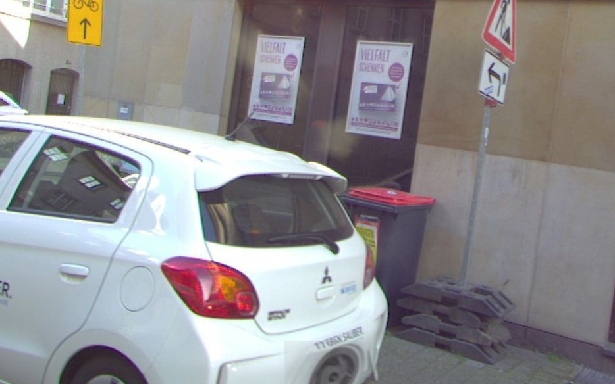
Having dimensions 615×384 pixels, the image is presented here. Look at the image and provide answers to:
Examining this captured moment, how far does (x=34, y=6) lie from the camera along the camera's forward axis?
820 inches

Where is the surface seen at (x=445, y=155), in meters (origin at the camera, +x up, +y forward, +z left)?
(0.30, 5.54, -1.20)

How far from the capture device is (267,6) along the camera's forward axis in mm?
6928

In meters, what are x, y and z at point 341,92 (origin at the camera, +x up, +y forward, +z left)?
(0.93, 6.32, -0.33)

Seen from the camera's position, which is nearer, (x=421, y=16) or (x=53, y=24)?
(x=421, y=16)

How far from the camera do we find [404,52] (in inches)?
234

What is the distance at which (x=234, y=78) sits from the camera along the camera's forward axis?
721cm

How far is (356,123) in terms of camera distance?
246 inches

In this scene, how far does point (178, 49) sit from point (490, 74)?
4.14m

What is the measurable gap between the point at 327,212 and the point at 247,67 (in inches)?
155

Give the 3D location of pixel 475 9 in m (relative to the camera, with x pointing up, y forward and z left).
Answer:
(1.50, 5.33, -1.43)

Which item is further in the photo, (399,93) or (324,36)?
(324,36)

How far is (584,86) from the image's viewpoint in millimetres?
4781

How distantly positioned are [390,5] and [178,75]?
274 cm

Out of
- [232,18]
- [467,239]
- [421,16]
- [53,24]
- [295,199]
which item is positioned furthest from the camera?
[53,24]

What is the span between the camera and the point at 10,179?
3392 mm

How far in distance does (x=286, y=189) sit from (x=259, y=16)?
4.23m

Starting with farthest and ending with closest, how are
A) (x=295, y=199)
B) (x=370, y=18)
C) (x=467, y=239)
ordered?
(x=370, y=18), (x=467, y=239), (x=295, y=199)

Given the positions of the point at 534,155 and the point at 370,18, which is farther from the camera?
the point at 370,18

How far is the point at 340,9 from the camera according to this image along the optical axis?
20.8 feet

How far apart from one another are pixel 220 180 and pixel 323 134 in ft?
11.8

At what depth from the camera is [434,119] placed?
557cm

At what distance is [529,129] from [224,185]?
3055 mm
